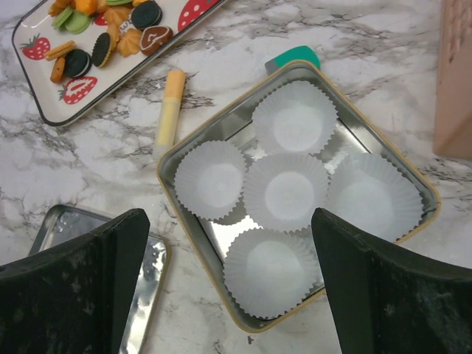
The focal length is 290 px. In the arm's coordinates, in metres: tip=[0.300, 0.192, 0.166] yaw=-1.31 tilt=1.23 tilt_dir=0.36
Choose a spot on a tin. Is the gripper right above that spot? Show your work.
Tin: at (225, 129)
Where the gripper would land: (273, 247)
Gap right in the image ≈ -0.041 m
Gap up in the image ≈ 0.123 m
Image right, in the arm's axes = (cos(yaw), sin(yaw)) = (cos(-1.31), sin(-1.31)) = (0.258, -0.966)
Image up, in the arm's axes = (-sin(yaw), cos(yaw)) = (0.966, 0.258)
Move = gap right · image right + gap up · image up = -0.041 · (0.258, -0.966) + 0.123 · (0.966, 0.258) = (0.108, 0.071) m
New position = tip + move = (0.300, 0.192) + (0.108, 0.071) = (0.408, 0.263) m
Length of the move = √(0.108² + 0.071²) = 0.129 m
Lined up (within 0.02 m)? 0.129 ≥ 0.02, so no
